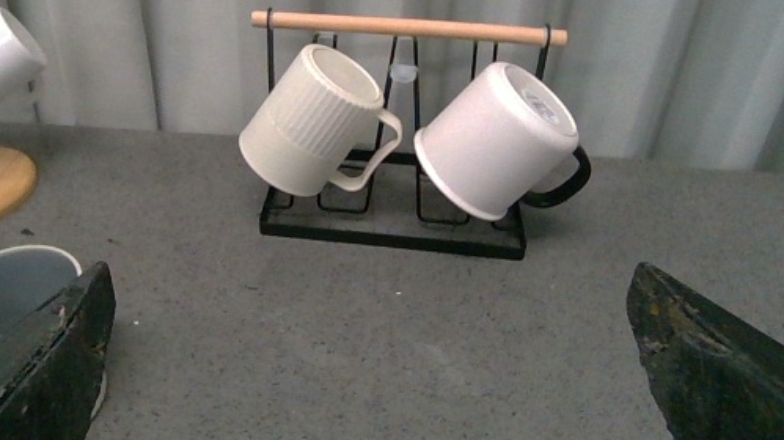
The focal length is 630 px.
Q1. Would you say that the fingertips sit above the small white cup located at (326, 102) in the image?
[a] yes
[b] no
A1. [b] no

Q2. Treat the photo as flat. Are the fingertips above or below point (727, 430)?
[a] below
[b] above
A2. [b] above

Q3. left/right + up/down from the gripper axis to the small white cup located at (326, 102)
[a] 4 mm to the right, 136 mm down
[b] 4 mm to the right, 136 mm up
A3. [a] 4 mm to the right, 136 mm down

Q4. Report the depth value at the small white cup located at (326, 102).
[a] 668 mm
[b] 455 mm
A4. [b] 455 mm

